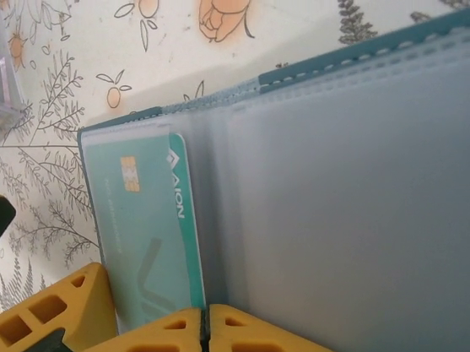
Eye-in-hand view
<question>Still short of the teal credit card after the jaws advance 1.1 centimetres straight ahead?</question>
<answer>Yes.</answer>
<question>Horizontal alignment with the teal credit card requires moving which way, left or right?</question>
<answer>Left.</answer>
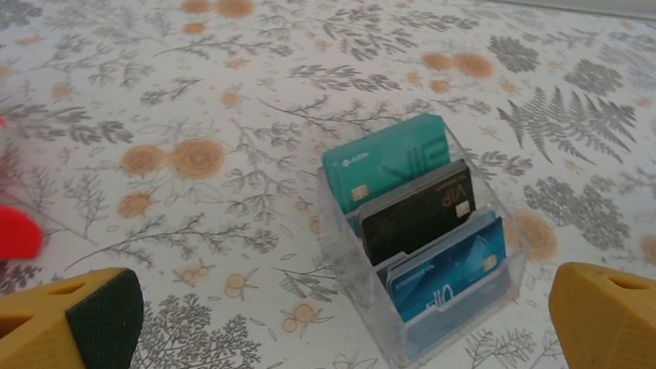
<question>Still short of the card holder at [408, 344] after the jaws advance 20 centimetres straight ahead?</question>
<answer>No.</answer>
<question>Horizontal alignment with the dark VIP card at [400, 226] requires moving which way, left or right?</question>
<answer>Right.</answer>
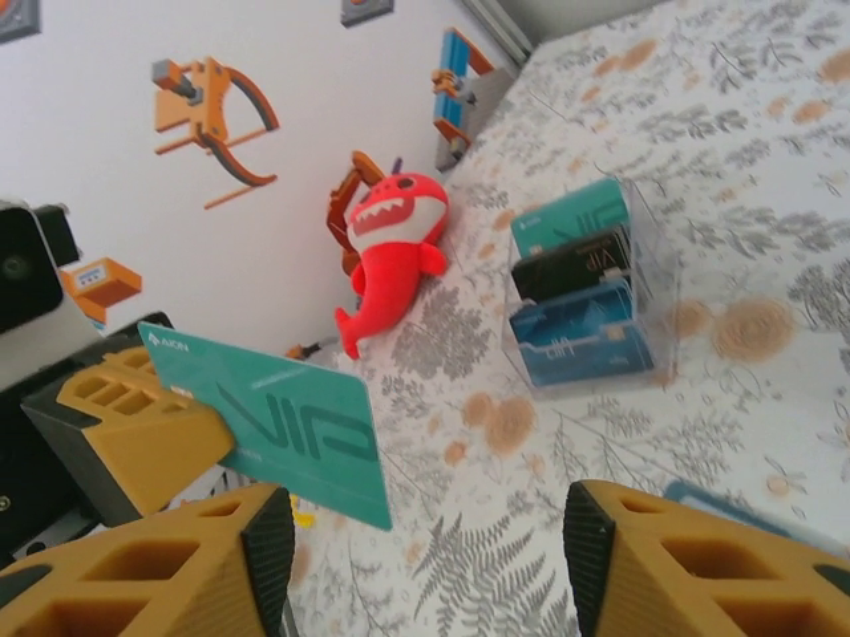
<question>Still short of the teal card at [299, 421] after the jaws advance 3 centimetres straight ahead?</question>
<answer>Yes.</answer>
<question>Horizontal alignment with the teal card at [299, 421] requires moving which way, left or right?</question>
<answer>Left.</answer>
